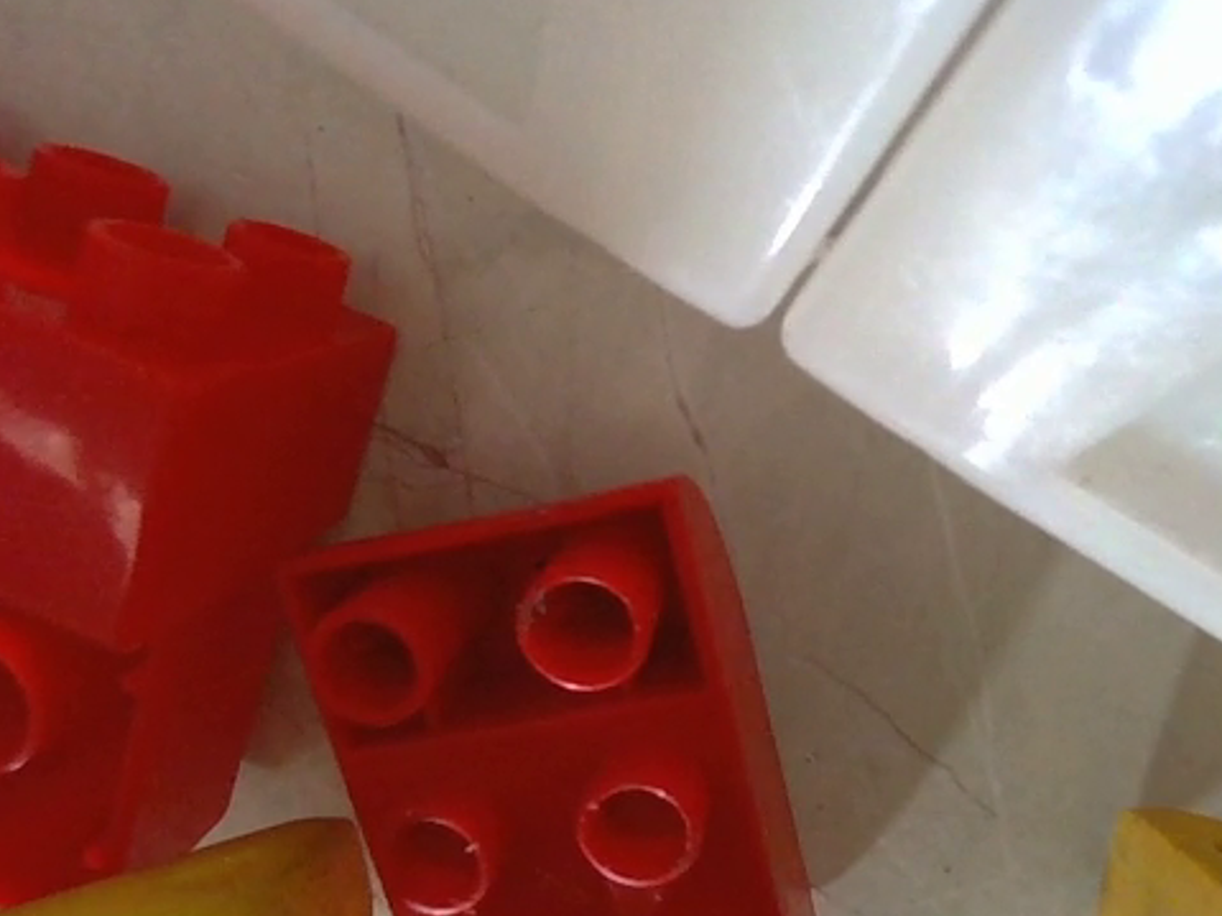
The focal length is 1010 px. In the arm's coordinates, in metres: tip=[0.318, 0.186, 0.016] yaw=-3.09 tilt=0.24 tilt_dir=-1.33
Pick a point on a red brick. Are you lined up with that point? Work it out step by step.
Red brick: pixel (575, 797)
Spot straight below the gripper: (733, 871)
Error right in the image ≈ -0.011 m
Error up in the image ≈ 0.017 m
Image right, in the arm's axes = (cos(yaw), sin(yaw)) = (cos(-3.09), sin(-3.09)) = (-0.999, -0.052)
Image up, in the arm's axes = (-sin(yaw), cos(yaw)) = (0.052, -0.999)
Move = error right * image right + error up * image up = -0.011 * (-0.999, -0.052) + 0.017 * (0.052, -0.999) = (0.012, -0.016) m
Goal = tip + move = (0.318, 0.186) + (0.012, -0.016) = (0.330, 0.170) m
Distance to move = sqrt(0.012^2 + (-0.016)^2) = 0.02000 m
Lined up (within 0.02 m)? 0.02000 >= 0.02, so no
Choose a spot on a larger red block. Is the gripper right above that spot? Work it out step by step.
Larger red block: pixel (67, 542)
Spot straight below the gripper: (733, 871)
Error right in the image ≈ -0.039 m
Error up in the image ≈ 0.040 m
Image right, in the arm's axes = (cos(yaw), sin(yaw)) = (cos(-3.09), sin(-3.09)) = (-0.999, -0.052)
Image up, in the arm's axes = (-sin(yaw), cos(yaw)) = (0.052, -0.999)
Move = error right * image right + error up * image up = -0.039 * (-0.999, -0.052) + 0.040 * (0.052, -0.999) = (0.041, -0.038) m
Goal = tip + move = (0.318, 0.186) + (0.041, -0.038) = (0.359, 0.148) m
Distance to move = sqrt(0.041^2 + (-0.038)^2) = 0.056 m
Lined up (within 0.02 m)? 0.056 >= 0.02, so no
